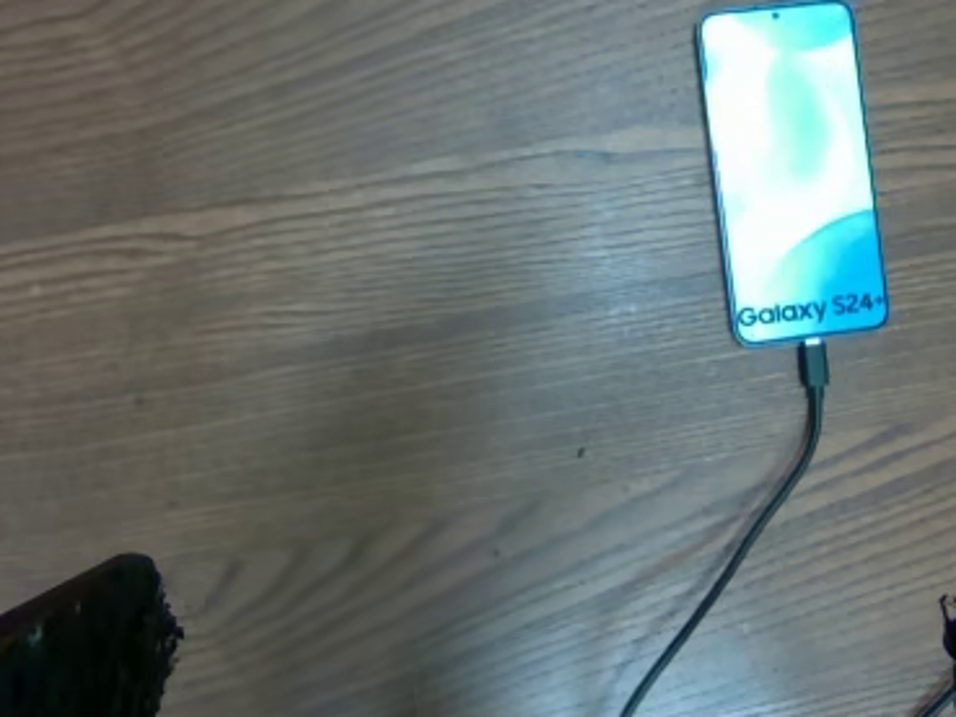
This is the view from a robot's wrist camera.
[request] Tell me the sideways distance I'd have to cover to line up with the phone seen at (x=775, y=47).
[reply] right: 3.6 inches
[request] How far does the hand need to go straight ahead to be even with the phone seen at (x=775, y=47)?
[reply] 13.3 inches
